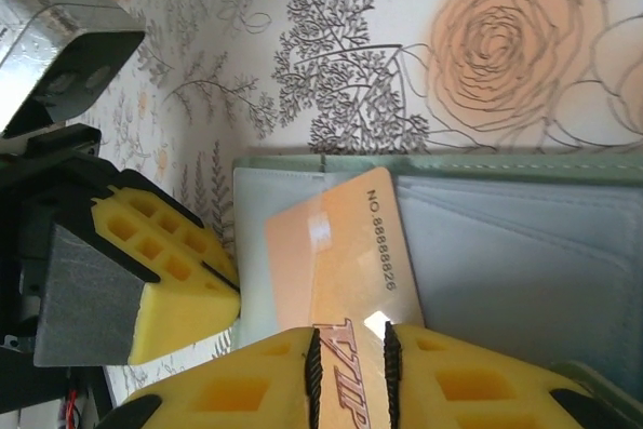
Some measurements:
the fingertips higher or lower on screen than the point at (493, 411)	Higher.
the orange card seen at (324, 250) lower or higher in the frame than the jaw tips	Higher.
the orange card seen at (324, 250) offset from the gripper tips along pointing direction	0.04 metres.
